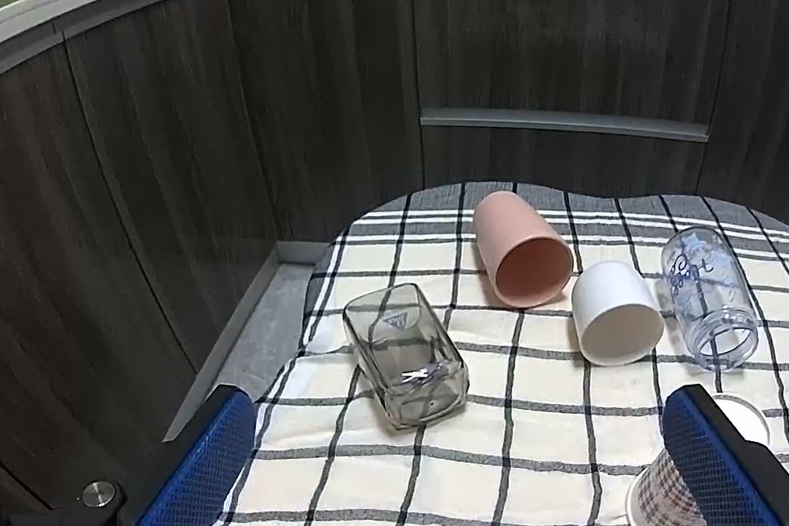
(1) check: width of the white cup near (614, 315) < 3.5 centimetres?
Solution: Nope
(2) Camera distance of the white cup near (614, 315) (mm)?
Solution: 351 millimetres
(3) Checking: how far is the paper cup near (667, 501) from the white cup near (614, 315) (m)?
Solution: 0.145 metres
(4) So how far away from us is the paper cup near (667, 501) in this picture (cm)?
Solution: 24.3 centimetres
